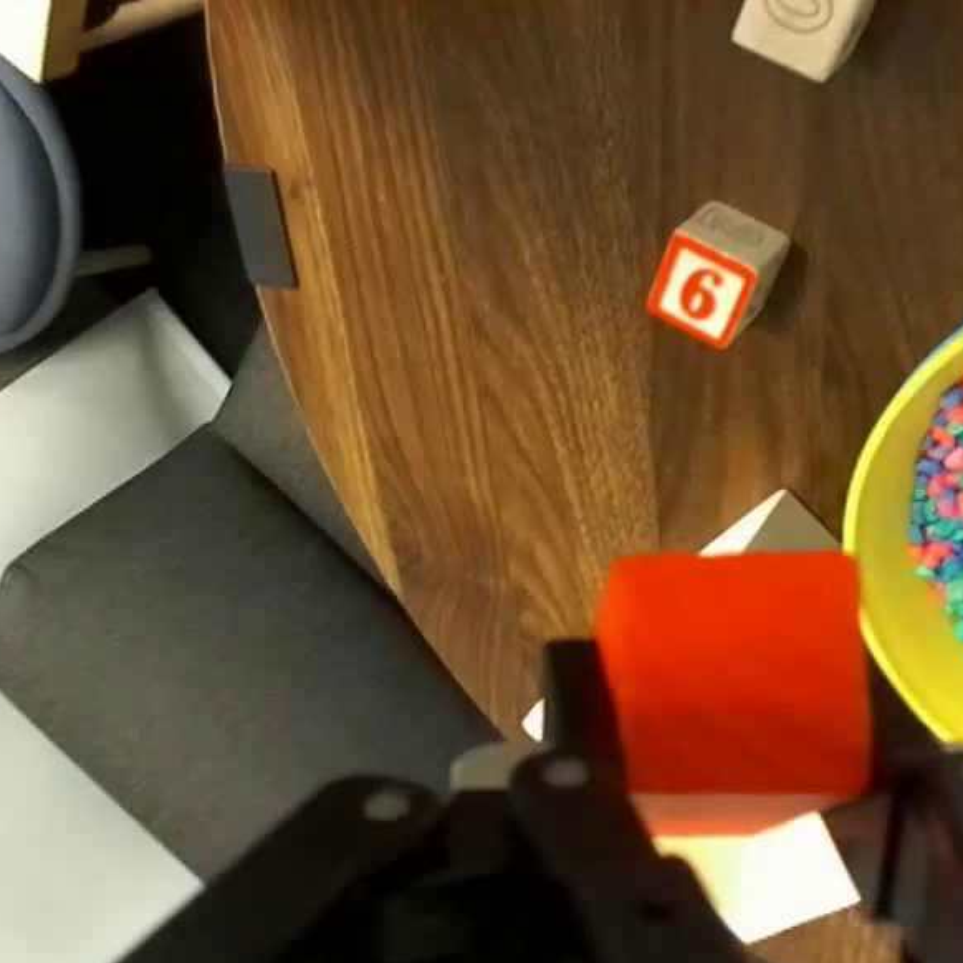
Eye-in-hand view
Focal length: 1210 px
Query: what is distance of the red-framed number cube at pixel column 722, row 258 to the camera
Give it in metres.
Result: Along the camera's viewing axis, the red-framed number cube at pixel column 722, row 258 is 0.373 metres out.
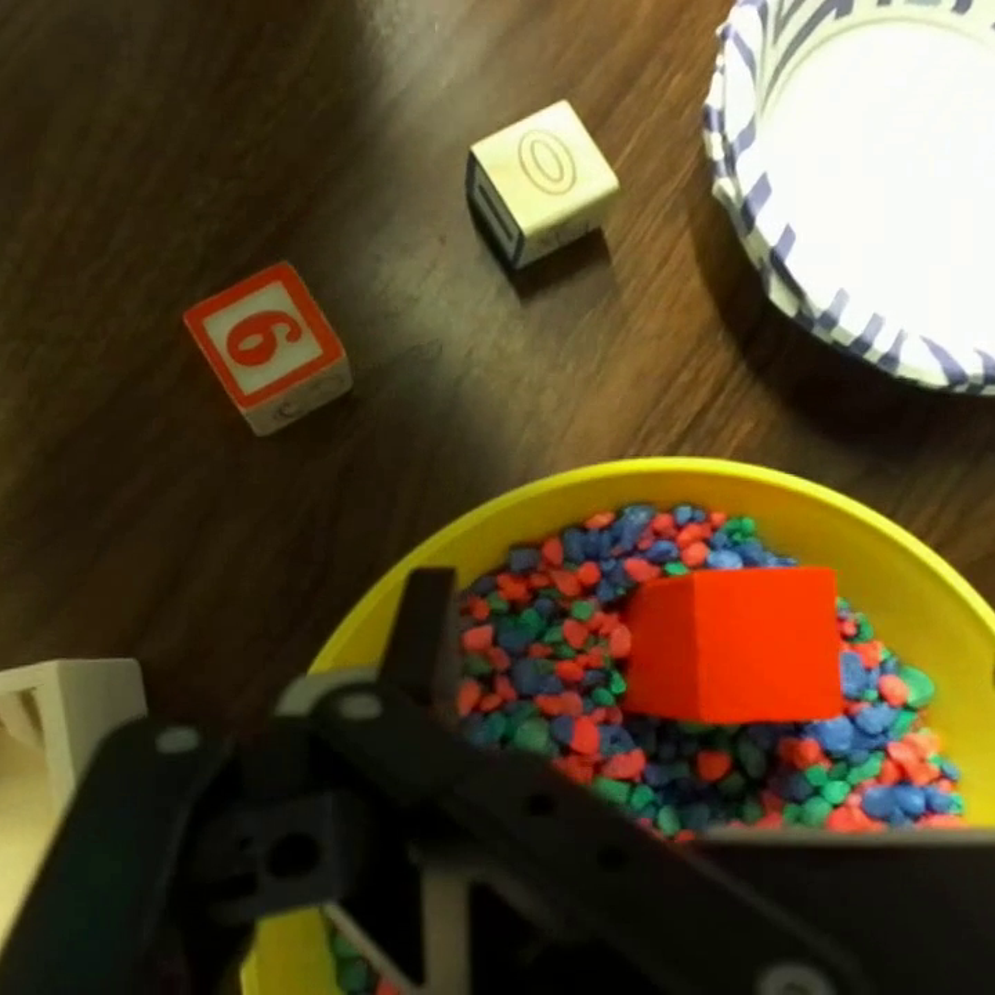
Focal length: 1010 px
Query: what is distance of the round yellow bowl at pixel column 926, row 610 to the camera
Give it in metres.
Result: Along the camera's viewing axis, the round yellow bowl at pixel column 926, row 610 is 0.228 metres out.
